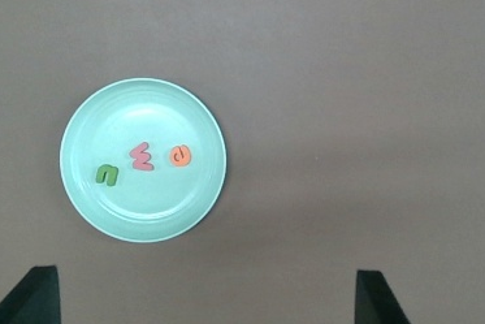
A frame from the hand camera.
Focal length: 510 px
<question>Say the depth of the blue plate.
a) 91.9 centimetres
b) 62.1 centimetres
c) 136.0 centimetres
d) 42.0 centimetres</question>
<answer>b</answer>
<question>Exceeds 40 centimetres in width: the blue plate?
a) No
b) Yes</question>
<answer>a</answer>
